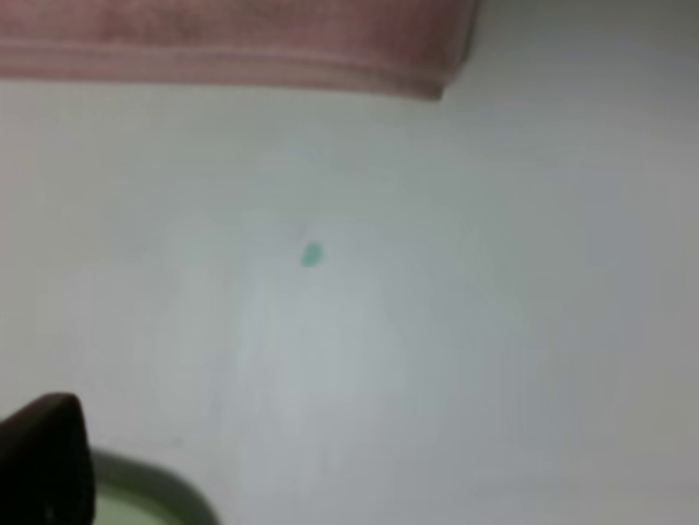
Prompt: How far apart, point to point, are the surface at (260, 266) and the surface at (158, 65)?
Response: 7.0 cm

Prompt: The surface at (296, 292) from the surface at (169, 369), distance?
Response: 5.4 cm

Prompt: What is the depth value of the surface at (158, 65)?
Response: 24.2 cm

